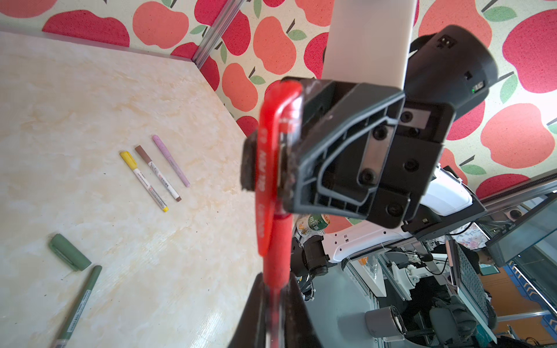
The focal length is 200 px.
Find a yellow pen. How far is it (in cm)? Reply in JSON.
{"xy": [124, 154], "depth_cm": 38.9}
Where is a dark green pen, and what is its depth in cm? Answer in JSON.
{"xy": [80, 308], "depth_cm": 25.3}
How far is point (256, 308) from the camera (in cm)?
7.0
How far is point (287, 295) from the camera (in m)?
0.076
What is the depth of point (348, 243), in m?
0.470
